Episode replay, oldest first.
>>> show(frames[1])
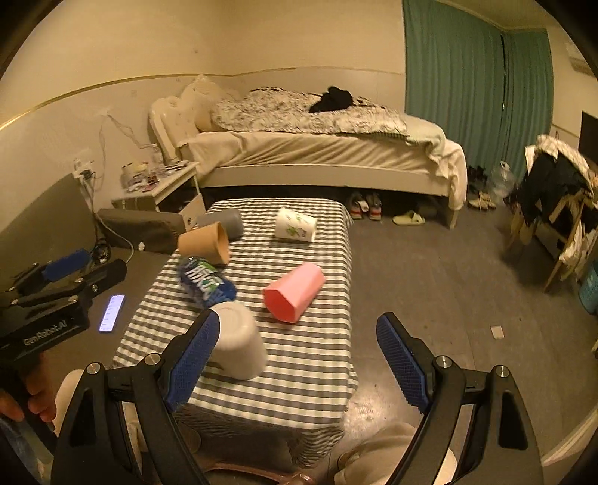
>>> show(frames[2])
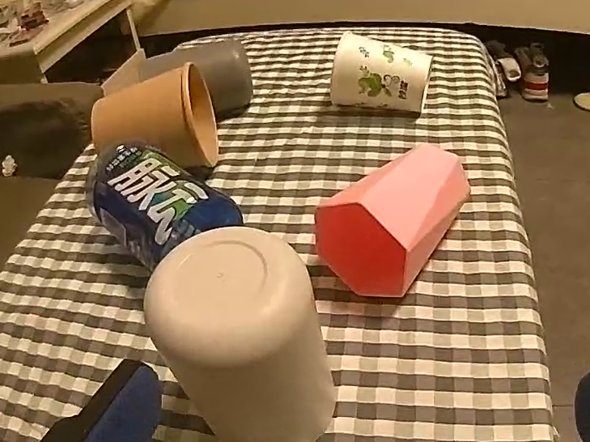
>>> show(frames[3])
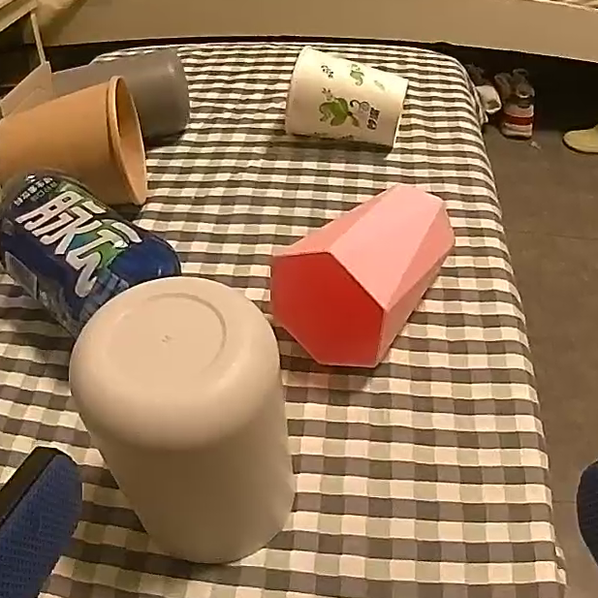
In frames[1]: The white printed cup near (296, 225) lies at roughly 47.0 centimeters from the camera.
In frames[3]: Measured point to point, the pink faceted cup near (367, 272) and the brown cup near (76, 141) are 19.9 centimeters apart.
